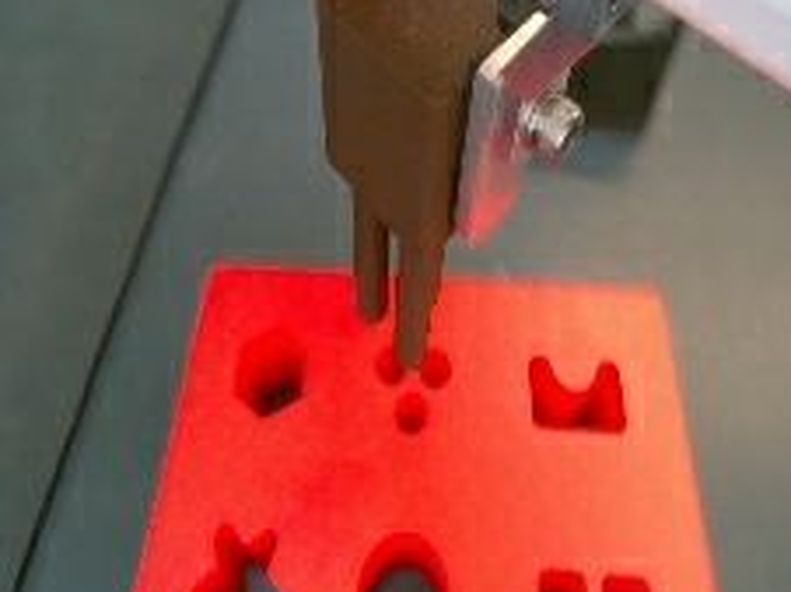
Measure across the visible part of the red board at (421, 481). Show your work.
Real span ≈ 22.9 cm
Endpoints: (162, 481), (694, 481)
Span in the image = 694 - 162 = 532 px
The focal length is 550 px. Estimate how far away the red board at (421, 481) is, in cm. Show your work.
Distance = focal length · real span / span in the image = 550 · 22.9 / 532 = 23.7 cm
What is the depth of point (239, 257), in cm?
35.0
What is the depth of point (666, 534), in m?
0.222
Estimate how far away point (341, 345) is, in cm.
26.5
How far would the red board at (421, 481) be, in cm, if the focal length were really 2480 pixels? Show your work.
Distance = focal length · real span / span in the image = 2480 · 22.9 / 532 = 106.8 cm
